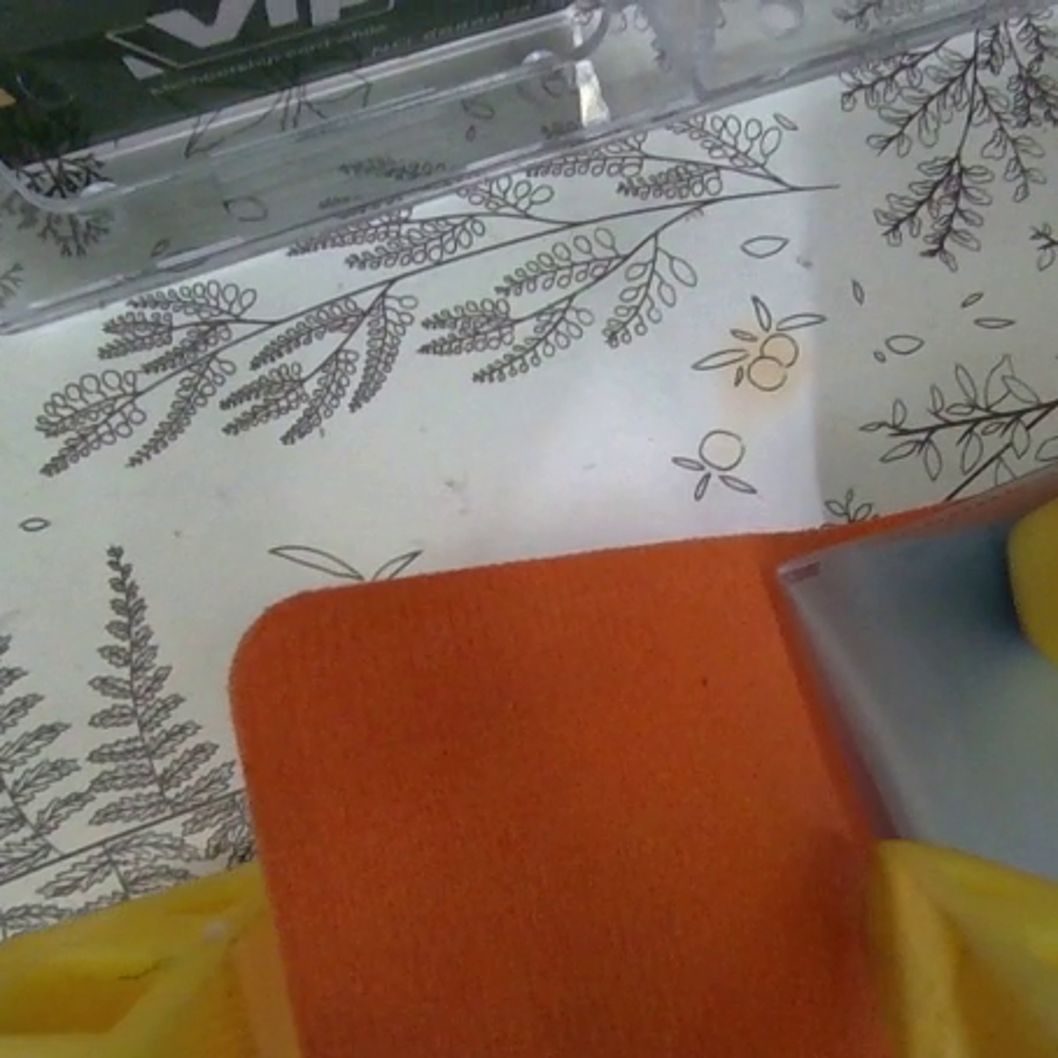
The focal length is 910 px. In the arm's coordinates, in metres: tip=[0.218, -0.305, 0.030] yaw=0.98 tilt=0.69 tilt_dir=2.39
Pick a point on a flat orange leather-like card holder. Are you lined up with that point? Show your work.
Flat orange leather-like card holder: at (527, 746)
Where the gripper would land if lowered vertically: (595, 889)
Gap right in the image ≈ -0.006 m
Gap up in the image ≈ 0.015 m
Image right, in the arm's axes = (cos(yaw), sin(yaw)) = (cos(0.98), sin(0.98)) = (0.557, 0.830)
Image up, in the arm's axes = (-sin(yaw), cos(yaw)) = (-0.830, 0.557)
Move = gap right × image right + gap up × image up = -0.006 × (0.557, 0.830) + 0.015 × (-0.830, 0.557) = (-0.016, 0.003) m
Target = tip + move = (0.218, -0.305) + (-0.016, 0.003) = (0.202, -0.302) m
Distance to move = √((-0.016)² + 0.003²) = 0.016 m
Lined up (within 0.02 m)? 0.016 < 0.02, so yes
